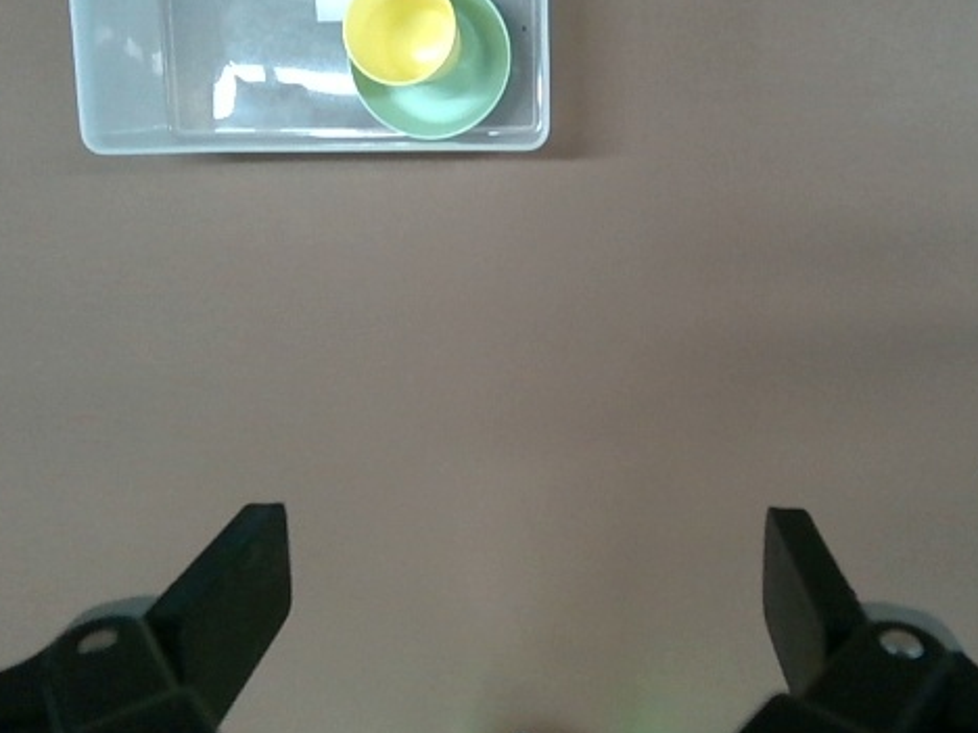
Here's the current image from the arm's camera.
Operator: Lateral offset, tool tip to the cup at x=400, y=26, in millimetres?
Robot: 107 mm to the left, approximately.
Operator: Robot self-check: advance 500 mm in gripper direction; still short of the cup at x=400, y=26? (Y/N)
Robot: N.
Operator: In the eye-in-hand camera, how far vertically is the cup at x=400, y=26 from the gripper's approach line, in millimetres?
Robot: Go 178 mm up.
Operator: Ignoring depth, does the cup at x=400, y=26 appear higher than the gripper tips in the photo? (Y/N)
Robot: Y.
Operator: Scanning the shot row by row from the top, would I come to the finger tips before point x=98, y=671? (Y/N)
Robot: Y.
